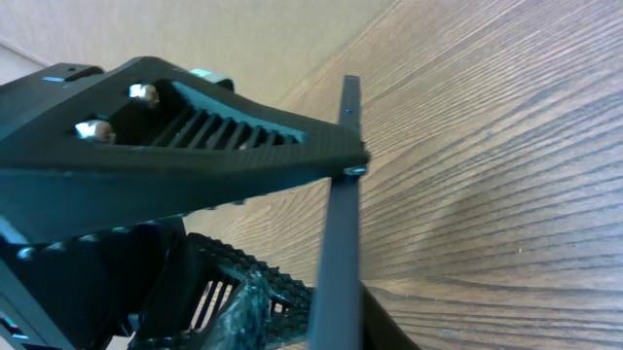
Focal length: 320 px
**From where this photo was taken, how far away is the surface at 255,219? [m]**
0.510 metres

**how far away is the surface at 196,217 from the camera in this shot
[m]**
0.835 metres

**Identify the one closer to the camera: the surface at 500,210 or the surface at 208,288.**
the surface at 208,288

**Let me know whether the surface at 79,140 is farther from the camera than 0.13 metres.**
no

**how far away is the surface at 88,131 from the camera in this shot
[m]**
0.066 metres

